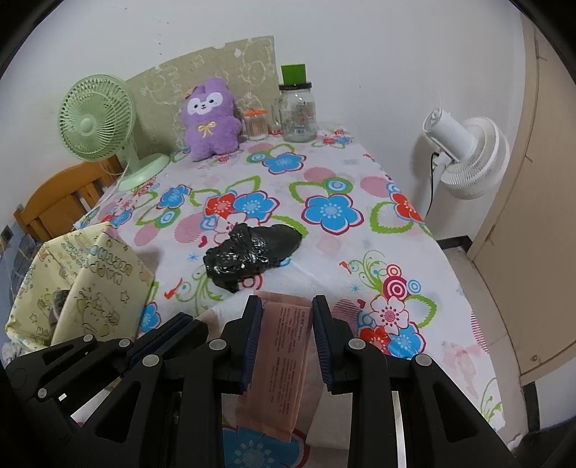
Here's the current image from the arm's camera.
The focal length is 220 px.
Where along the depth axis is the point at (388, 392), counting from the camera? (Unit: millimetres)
The camera is 52 mm from the point at (388, 392).
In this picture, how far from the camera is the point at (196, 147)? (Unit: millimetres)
Somewhere near 450 mm.
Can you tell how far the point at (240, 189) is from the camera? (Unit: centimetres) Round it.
I'd estimate 35 cm.
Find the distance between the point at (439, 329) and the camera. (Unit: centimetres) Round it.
16 cm or so.
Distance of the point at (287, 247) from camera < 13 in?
yes
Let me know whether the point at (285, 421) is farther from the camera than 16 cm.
no
